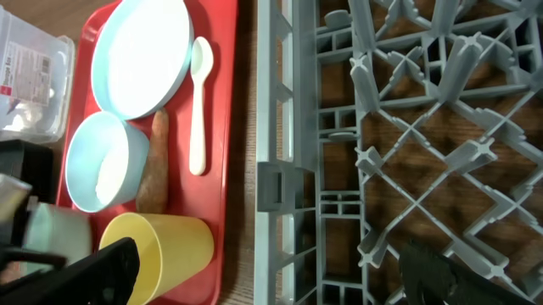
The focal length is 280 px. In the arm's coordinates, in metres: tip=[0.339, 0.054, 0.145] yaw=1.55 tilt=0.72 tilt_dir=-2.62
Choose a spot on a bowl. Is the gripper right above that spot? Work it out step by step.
Bowl: at (108, 149)
Where the gripper would land: (344, 221)
Error right in the picture ~ -0.304 m
Error up in the picture ~ 0.082 m
Picture right, in the arm's axes = (cos(yaw), sin(yaw)) = (cos(1.55), sin(1.55)) = (0.021, 1.000)
Picture up, in the arm's axes = (-sin(yaw), cos(yaw)) = (-1.000, 0.021)
Move = error right * picture right + error up * picture up = -0.304 * (0.021, 1.000) + 0.082 * (-1.000, 0.021) = (-0.088, -0.302) m
Goal = tip + move = (0.339, 0.054) + (-0.088, -0.302) = (0.251, -0.248) m
Length of the move = sqrt((-0.088)**2 + (-0.302)**2) = 0.315 m
Lined up (within 0.02 m)? 0.315 >= 0.02, so no
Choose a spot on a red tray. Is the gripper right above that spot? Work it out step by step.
Red tray: at (197, 191)
Where the gripper would land: (344, 221)
Error right in the picture ~ -0.159 m
Error up in the picture ~ 0.026 m
Picture right, in the arm's axes = (cos(yaw), sin(yaw)) = (cos(1.55), sin(1.55)) = (0.021, 1.000)
Picture up, in the arm's axes = (-sin(yaw), cos(yaw)) = (-1.000, 0.021)
Move = error right * picture right + error up * picture up = -0.159 * (0.021, 1.000) + 0.026 * (-1.000, 0.021) = (-0.029, -0.158) m
Goal = tip + move = (0.339, 0.054) + (-0.029, -0.158) = (0.310, -0.104) m
Length of the move = sqrt((-0.029)**2 + (-0.158)**2) = 0.161 m
Lined up (within 0.02 m)? 0.161 >= 0.02, so no
